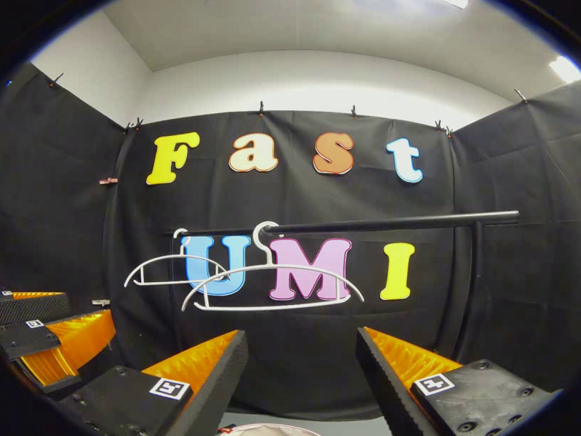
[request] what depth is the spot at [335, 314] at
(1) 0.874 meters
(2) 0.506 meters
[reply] 1
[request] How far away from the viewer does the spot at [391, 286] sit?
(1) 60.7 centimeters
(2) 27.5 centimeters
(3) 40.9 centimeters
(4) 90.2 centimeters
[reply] 4
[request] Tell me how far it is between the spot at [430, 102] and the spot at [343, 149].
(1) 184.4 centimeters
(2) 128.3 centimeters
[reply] 2
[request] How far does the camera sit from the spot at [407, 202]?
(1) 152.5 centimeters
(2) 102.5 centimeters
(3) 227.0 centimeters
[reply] 2
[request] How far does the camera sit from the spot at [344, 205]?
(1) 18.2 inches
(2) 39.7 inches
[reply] 2
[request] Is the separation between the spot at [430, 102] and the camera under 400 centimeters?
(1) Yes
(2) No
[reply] 1
